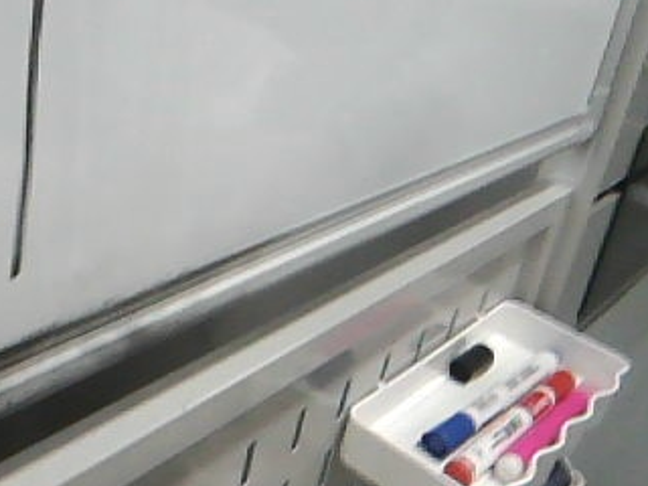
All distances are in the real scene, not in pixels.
The distance of point (361, 1) from point (187, 215) is about 10.1 centimeters.
From the look of it, point (349, 470) is 54.9 centimeters from the camera.
The camera is separated from point (448, 442) by 52.4 centimeters.
Along the camera's viewing axis, point (361, 1) is 35.1 centimeters out.
The real-world distance between point (349, 470) and point (448, 442) is approximately 6.0 centimeters.
In this image, the depth of point (165, 484) is roughly 37.7 centimeters.
